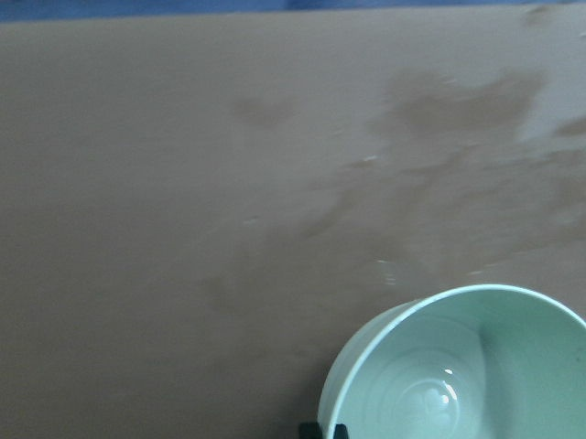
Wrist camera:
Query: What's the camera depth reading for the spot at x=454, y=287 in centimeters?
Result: about 20.3 centimeters
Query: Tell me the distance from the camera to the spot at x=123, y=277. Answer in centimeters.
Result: about 18.1 centimeters
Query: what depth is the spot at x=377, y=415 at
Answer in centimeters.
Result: about 18.8 centimeters
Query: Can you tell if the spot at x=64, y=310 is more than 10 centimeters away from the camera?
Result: yes
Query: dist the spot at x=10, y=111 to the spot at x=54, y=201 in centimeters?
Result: about 4.1 centimeters
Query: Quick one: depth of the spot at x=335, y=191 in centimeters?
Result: about 19.5 centimeters
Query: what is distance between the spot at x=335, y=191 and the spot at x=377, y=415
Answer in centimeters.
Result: about 10.2 centimeters
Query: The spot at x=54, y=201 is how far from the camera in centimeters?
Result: about 17.7 centimeters
